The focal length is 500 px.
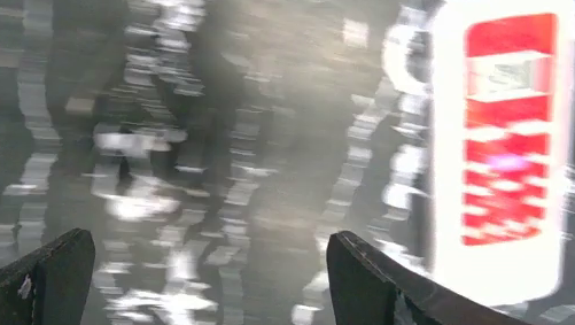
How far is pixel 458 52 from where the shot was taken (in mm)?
202

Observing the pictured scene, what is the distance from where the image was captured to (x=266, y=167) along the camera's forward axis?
0.216 meters

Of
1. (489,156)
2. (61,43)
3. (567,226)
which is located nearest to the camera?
(61,43)

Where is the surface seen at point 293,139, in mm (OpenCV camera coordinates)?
(2, -10, 215)

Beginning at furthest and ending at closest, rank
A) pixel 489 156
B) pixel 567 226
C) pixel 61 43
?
pixel 567 226
pixel 489 156
pixel 61 43

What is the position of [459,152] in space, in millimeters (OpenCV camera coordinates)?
(70, -4, 212)

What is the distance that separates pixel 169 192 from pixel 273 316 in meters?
0.079

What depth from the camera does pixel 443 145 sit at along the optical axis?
0.213 m

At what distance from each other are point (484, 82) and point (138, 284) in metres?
0.170

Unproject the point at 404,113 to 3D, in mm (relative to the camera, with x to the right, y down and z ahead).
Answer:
(49, -21, 220)

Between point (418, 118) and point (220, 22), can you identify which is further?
point (418, 118)

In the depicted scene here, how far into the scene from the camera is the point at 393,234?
235 mm

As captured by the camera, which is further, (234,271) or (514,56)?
(234,271)

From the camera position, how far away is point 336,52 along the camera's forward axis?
0.209m

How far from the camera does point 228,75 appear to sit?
20.4cm

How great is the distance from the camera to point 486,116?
0.209 metres

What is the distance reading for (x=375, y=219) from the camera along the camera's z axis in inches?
9.10

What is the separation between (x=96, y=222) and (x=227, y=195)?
0.059 meters

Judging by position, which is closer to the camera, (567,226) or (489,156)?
(489,156)

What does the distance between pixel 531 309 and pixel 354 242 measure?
0.172m

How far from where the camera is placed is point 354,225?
0.230m

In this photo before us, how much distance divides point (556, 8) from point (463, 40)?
0.119 ft

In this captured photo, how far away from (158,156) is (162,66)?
3.8 cm
